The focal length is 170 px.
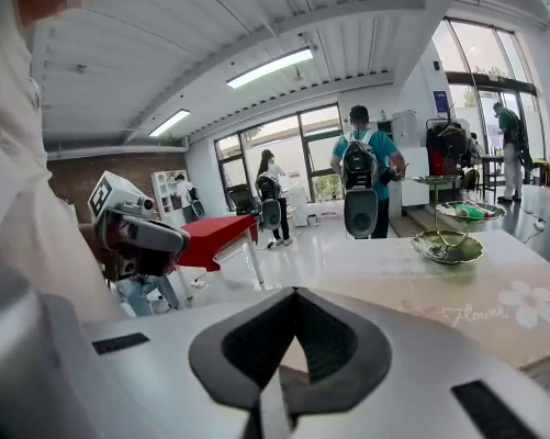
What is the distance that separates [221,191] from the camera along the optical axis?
15.526ft

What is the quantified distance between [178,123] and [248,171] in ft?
7.110

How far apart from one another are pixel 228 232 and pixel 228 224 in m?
0.074

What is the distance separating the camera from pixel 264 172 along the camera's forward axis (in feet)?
8.069

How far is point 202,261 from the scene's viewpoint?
128.2 cm

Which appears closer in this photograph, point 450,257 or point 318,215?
point 450,257

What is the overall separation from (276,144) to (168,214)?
3.402 m

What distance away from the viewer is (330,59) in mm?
1886

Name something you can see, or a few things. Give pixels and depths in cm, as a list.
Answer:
- dish (447, 249): 38.1 cm

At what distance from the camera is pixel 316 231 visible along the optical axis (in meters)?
3.133

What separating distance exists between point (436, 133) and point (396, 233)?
2.037 m

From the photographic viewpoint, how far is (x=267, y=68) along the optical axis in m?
1.635

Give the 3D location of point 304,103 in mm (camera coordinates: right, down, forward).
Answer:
(586, -2521, 3094)

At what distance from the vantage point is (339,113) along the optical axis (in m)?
2.912

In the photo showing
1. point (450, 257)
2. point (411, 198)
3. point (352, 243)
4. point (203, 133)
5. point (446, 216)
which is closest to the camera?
point (450, 257)

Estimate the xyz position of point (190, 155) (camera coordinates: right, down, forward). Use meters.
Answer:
(-2.689, -1.960, 4.804)

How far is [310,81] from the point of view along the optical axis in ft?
8.534

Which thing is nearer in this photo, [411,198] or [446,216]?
[446,216]
